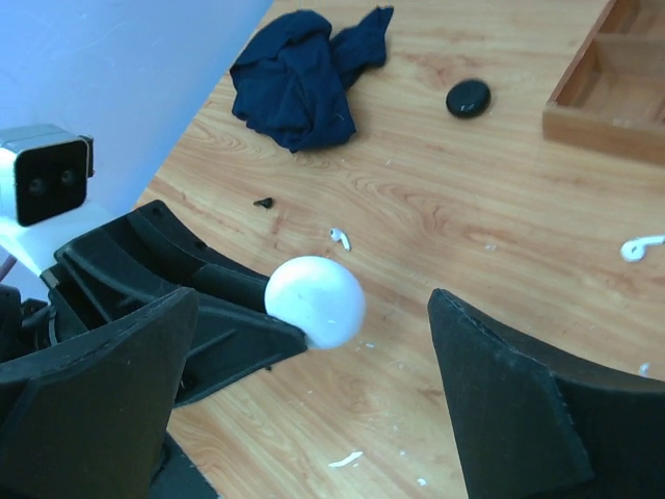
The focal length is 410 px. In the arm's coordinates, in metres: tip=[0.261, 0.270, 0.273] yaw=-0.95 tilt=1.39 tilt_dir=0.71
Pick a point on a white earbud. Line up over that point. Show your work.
White earbud: at (634, 250)
Where the gripper would land: (451, 398)
Error right in the picture: about 0.165 m
Error up in the picture: about 0.104 m
Picture right, in the arm's axes = (cos(yaw), sin(yaw)) = (cos(-0.95), sin(-0.95)) = (0.582, -0.813)
Picture up, in the arm's axes = (-sin(yaw), cos(yaw)) = (0.813, 0.582)
Move = error right * picture right + error up * picture up = 0.165 * (0.582, -0.813) + 0.104 * (0.813, 0.582) = (0.181, -0.074) m
New position = tip + move = (0.261, 0.270) + (0.181, -0.074) = (0.442, 0.196) m
Distance to move = sqrt(0.181^2 + (-0.074)^2) = 0.196 m
Lined up to begin with (within 0.02 m)? 0.196 >= 0.02, so no
